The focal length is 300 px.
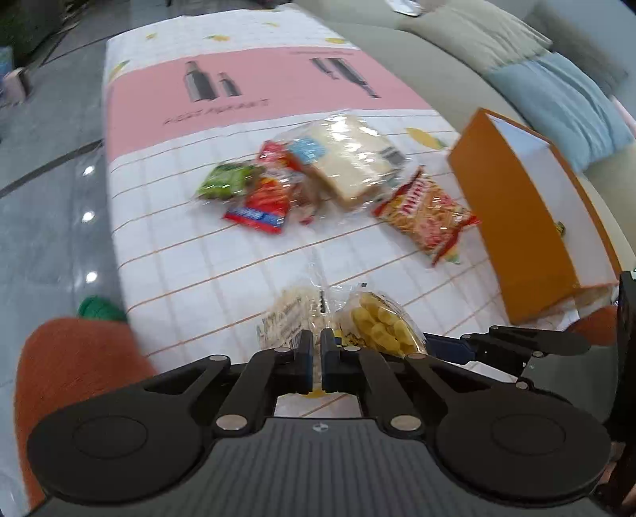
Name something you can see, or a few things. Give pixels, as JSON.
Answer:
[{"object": "pale snack pack", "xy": [286, 314]}]

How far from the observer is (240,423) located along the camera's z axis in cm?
6.0

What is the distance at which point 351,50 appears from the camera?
608 mm

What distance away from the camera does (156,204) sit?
0.961 ft

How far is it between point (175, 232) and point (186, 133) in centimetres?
16.7

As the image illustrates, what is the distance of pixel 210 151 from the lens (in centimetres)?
34.3

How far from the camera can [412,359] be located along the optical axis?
94 mm

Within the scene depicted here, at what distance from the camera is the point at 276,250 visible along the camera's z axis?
0.975 feet

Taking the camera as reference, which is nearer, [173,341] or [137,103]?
[173,341]

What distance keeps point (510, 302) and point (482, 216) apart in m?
0.129

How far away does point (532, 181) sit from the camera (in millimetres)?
278

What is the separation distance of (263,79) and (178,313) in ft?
1.418

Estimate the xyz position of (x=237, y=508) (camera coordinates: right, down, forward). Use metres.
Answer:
(-0.014, 0.040, 0.036)

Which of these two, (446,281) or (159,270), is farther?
(446,281)

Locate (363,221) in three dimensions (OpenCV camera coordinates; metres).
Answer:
(0.051, -0.051, 0.339)

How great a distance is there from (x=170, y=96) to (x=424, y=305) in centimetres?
49.2

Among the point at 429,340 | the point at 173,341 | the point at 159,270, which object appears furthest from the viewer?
the point at 159,270

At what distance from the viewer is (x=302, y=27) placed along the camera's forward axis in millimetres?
647
